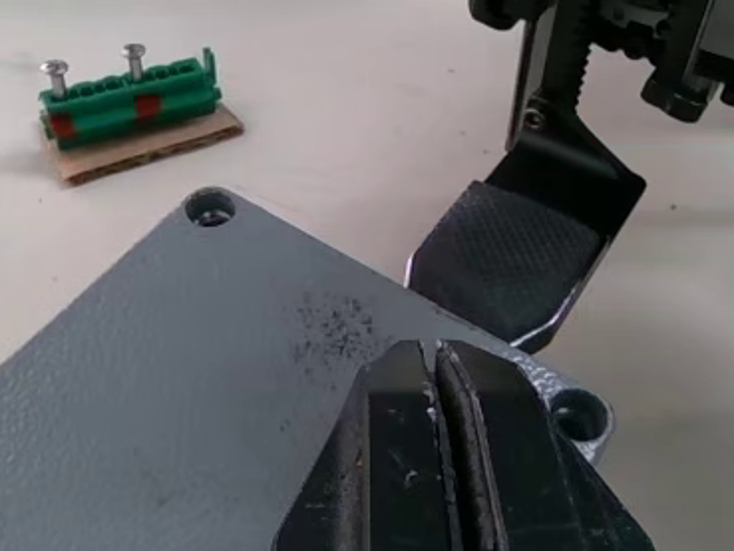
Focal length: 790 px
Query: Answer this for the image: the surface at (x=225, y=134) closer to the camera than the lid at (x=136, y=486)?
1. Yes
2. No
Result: 2
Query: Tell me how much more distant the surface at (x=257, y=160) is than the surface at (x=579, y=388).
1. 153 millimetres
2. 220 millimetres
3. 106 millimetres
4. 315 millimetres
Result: 3
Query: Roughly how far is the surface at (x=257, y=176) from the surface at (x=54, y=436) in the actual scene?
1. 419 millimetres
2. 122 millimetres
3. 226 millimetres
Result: 2
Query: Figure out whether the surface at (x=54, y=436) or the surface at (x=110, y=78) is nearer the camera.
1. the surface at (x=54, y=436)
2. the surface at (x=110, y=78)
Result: 1
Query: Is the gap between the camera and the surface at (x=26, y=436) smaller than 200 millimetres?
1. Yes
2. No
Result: 1
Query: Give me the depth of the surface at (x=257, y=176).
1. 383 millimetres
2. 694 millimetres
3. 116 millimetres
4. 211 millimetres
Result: 4
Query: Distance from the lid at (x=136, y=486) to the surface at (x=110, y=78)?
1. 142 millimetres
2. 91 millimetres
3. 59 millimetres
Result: 1
